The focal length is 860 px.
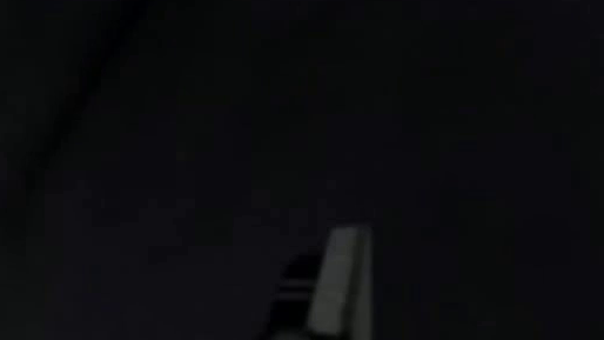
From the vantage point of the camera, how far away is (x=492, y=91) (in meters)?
0.235

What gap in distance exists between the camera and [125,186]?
0.972ft

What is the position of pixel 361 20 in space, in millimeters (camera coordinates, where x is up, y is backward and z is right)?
(42, -245, 17)

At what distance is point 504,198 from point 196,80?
101mm

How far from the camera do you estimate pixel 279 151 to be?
27.0 centimetres

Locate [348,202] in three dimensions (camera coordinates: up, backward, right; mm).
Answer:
(-10, -265, 15)

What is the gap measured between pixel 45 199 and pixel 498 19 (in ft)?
0.550

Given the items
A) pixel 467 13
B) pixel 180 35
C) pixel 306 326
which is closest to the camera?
pixel 306 326

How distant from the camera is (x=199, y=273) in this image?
296 millimetres

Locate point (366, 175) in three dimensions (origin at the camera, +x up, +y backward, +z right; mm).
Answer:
(-2, -260, 20)

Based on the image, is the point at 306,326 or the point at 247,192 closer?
the point at 306,326

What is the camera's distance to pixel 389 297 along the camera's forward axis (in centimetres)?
26.9

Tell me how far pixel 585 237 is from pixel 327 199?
79 millimetres

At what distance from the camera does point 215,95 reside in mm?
273

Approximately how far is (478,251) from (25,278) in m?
0.164

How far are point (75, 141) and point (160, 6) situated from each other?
5.7cm

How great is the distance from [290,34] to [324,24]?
0.012m

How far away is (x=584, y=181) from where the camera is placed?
0.233 m

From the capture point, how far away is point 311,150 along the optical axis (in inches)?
10.42

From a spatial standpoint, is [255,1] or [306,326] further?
[255,1]

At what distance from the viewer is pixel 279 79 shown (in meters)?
0.262

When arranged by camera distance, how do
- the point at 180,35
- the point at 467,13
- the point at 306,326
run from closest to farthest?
the point at 306,326 → the point at 467,13 → the point at 180,35

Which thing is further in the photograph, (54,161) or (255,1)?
(54,161)
